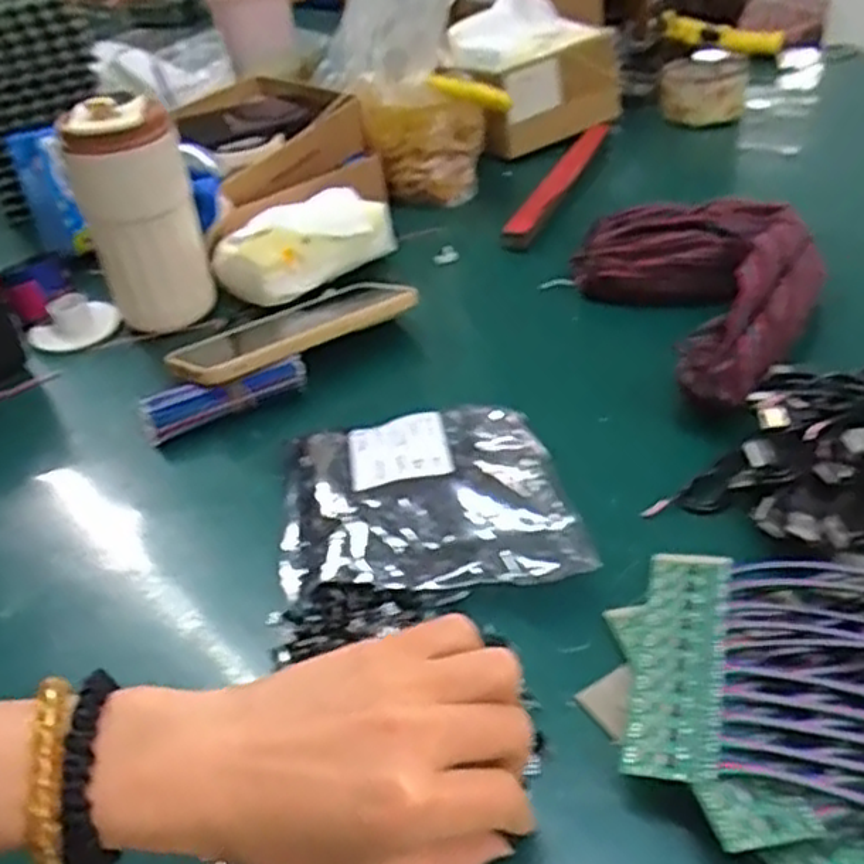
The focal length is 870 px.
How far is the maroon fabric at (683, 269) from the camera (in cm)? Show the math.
Opposite edges: (597, 221), (759, 381)
True span ≈ 15.3 cm
Span in the image = √((759 − 597)² + (381 − 221)²) = 228 px
Distance from the camera = focal length × true span ÷ span in the image = 870 × 15.3 ÷ 228 = 58.4 cm
